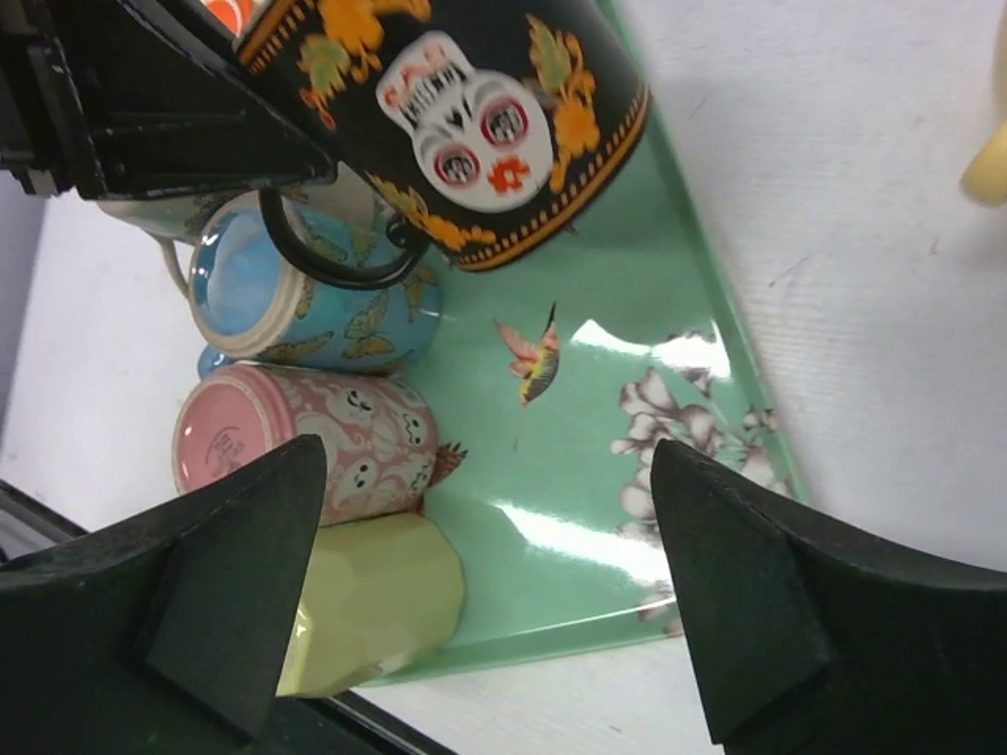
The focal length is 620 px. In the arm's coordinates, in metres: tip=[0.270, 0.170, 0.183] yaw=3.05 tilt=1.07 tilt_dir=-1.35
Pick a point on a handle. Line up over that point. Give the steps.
Handle: at (411, 255)
Where the gripper would land: (673, 451)
Gap right in the picture ~ -0.084 m
Gap up in the picture ~ 0.084 m
Picture right, in the arm's axes = (cos(yaw), sin(yaw)) = (cos(3.05), sin(3.05)) = (-0.996, 0.091)
Picture up, in the arm's axes = (-sin(yaw), cos(yaw)) = (-0.091, -0.996)
Move = gap right * picture right + gap up * picture up = -0.084 * (-0.996, 0.091) + 0.084 * (-0.091, -0.996) = (0.076, -0.091) m
Goal = tip + move = (0.270, 0.170) + (0.076, -0.091) = (0.346, 0.079) m
Length of the move = sqrt(0.076**2 + (-0.091)**2) = 0.119 m
Lined up before the move (within 0.02 m)? 0.119 >= 0.02, so no
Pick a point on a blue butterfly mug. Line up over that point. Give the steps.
Blue butterfly mug: at (257, 307)
Where the gripper would land: (673, 451)
Gap right in the picture ~ -0.162 m
Gap up in the picture ~ 0.066 m
Picture right, in the arm's axes = (cos(yaw), sin(yaw)) = (cos(3.05), sin(3.05)) = (-0.996, 0.091)
Picture up, in the arm's axes = (-sin(yaw), cos(yaw)) = (-0.091, -0.996)
Move = gap right * picture right + gap up * picture up = -0.162 * (-0.996, 0.091) + 0.066 * (-0.091, -0.996) = (0.155, -0.080) m
Goal = tip + move = (0.270, 0.170) + (0.155, -0.080) = (0.425, 0.090) m
Length of the move = sqrt(0.155**2 + (-0.080)**2) = 0.174 m
Lined up before the move (within 0.02 m)? 0.174 >= 0.02, so no
